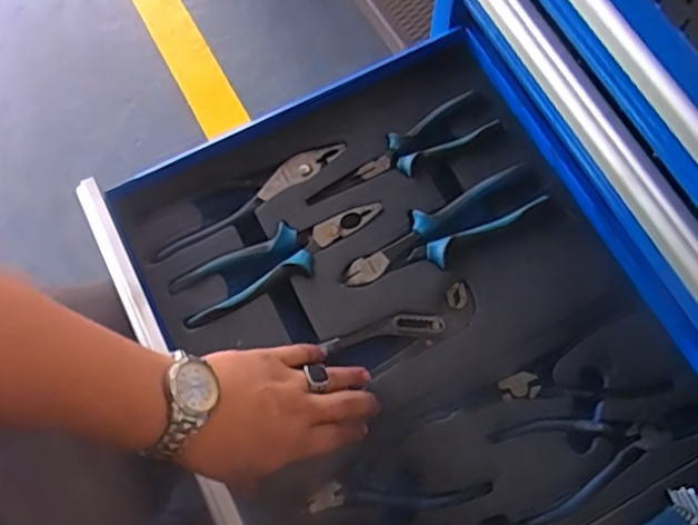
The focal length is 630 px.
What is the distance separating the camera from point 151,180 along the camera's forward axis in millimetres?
592

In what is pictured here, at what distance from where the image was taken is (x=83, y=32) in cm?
162.4

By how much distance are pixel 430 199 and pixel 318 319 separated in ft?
0.495

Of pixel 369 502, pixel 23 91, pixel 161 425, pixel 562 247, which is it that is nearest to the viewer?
pixel 161 425

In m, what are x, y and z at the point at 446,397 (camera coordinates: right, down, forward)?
(0.082, 0.113, 0.527)

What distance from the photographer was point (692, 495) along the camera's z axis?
49.3 cm

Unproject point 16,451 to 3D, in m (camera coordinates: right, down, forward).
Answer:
(-0.226, 0.128, 0.426)

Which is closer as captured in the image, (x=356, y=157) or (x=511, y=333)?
(x=511, y=333)

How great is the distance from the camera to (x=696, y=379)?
52.6 centimetres

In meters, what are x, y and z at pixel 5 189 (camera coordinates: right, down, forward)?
(-0.778, -0.165, 1.419)

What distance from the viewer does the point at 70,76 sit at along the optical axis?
159.0 cm

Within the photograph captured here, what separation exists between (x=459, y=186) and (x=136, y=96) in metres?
1.190

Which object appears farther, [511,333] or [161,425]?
[511,333]

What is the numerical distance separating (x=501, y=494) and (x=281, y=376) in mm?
202

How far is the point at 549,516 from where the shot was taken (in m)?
0.491

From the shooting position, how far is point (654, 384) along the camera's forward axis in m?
0.527

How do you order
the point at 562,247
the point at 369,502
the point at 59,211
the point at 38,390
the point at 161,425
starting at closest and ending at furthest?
the point at 38,390 → the point at 161,425 → the point at 369,502 → the point at 562,247 → the point at 59,211

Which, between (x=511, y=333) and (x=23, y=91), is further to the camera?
(x=23, y=91)

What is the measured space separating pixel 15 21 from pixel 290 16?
713 mm

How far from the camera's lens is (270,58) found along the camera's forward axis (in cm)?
159.5

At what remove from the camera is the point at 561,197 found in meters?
0.568

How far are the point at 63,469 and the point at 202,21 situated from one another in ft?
4.615

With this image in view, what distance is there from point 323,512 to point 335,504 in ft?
0.035
